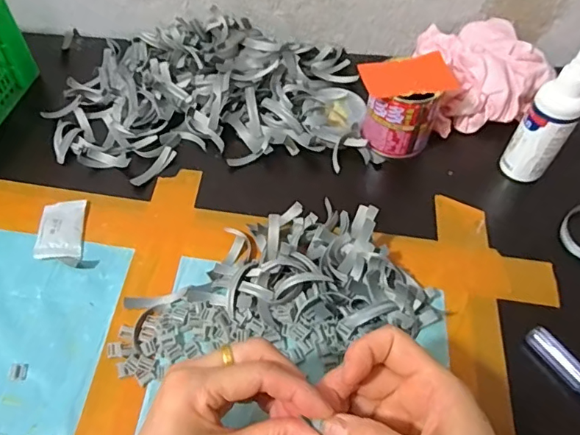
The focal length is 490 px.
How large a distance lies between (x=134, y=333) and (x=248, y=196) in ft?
0.572

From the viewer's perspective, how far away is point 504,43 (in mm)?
537

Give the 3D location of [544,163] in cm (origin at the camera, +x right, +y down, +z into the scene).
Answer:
(22.8, -4.7, 47.7)

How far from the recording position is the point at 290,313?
0.388 meters

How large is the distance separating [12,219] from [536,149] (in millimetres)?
480

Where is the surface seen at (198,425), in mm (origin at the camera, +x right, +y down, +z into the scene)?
(-48, 107, 244)

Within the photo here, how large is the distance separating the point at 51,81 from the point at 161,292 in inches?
13.37

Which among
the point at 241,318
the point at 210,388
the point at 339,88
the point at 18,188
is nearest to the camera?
the point at 210,388

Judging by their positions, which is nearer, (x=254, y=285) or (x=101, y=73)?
(x=254, y=285)

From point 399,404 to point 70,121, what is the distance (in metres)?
0.435

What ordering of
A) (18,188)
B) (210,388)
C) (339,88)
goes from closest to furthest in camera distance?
(210,388) < (18,188) < (339,88)

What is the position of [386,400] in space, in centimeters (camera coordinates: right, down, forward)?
(5.6, 10.9, 29.3)

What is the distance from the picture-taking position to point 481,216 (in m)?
0.463

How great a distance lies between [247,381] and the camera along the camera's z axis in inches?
9.96

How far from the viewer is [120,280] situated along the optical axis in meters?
0.406

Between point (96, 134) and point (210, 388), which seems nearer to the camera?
point (210, 388)

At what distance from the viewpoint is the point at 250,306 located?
38.6 centimetres

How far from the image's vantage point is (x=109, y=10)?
60.3 cm

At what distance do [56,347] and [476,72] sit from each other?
45.8cm

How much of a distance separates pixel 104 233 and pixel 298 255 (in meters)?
0.179

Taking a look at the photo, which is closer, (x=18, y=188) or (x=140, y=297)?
(x=140, y=297)

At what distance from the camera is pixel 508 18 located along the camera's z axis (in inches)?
22.43

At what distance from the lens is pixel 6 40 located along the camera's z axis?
517 mm
